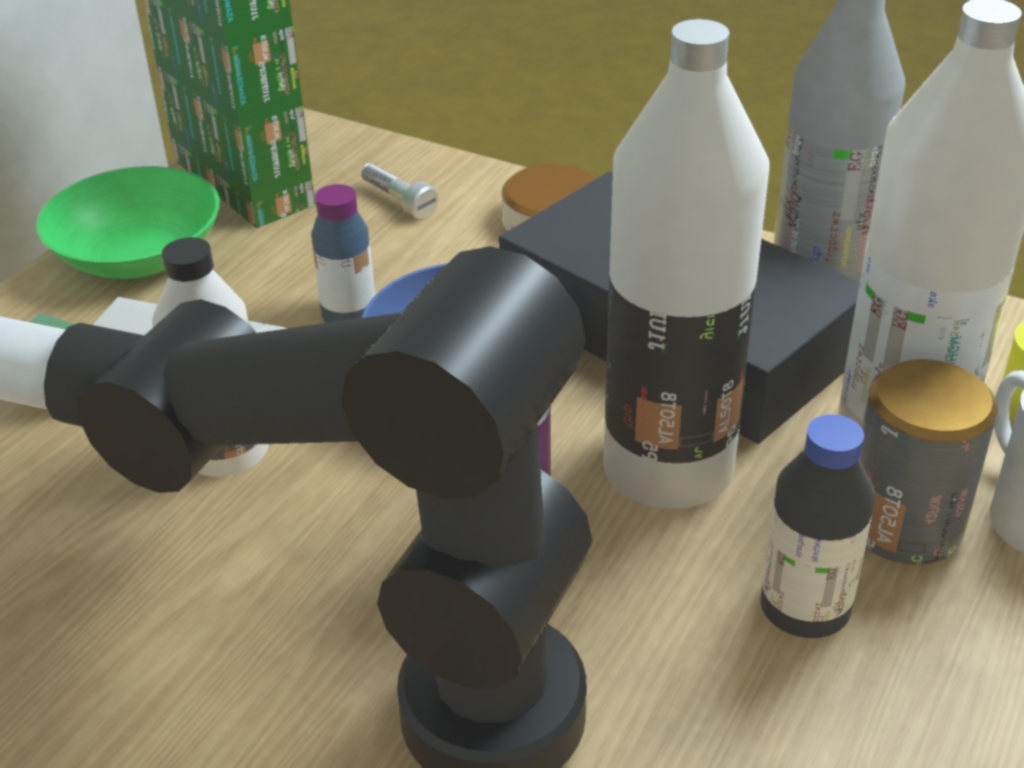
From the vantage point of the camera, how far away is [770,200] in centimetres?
276.6

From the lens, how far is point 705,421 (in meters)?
0.851

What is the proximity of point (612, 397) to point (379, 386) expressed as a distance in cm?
31.3

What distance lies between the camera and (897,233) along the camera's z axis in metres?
0.808

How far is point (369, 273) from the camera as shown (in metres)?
1.038

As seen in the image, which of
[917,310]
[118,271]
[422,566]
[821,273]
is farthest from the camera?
[118,271]

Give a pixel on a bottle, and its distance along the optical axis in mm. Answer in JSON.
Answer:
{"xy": [818, 532], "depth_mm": 755}

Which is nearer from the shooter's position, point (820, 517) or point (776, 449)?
point (820, 517)

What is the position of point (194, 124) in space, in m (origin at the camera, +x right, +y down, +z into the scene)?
(-0.272, -0.222, 1.179)

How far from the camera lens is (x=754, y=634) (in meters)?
0.813

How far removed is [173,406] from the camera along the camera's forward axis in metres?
0.752

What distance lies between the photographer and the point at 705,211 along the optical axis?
752 mm

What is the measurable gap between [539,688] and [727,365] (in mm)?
231

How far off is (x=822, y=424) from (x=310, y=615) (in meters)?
0.324

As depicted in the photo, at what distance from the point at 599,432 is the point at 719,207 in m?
0.246

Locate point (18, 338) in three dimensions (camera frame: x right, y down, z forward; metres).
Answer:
(-0.288, -0.027, 0.803)

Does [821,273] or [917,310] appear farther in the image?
[821,273]

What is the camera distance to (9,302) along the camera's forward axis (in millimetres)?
1087
